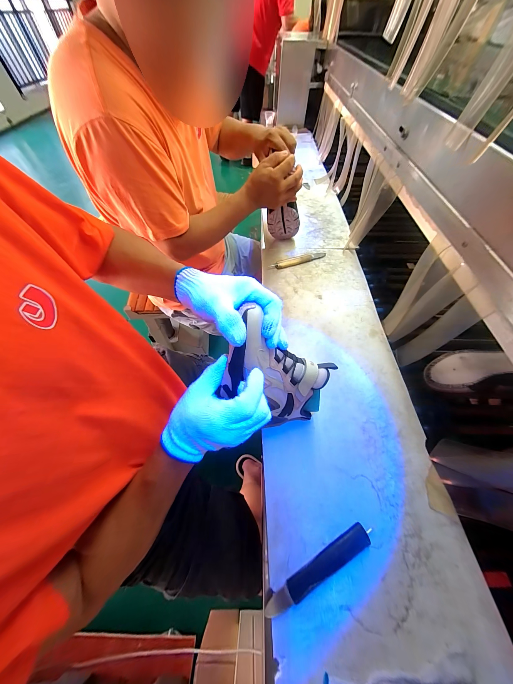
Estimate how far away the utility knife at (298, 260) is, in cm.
66.4
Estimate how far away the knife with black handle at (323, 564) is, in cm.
30.5
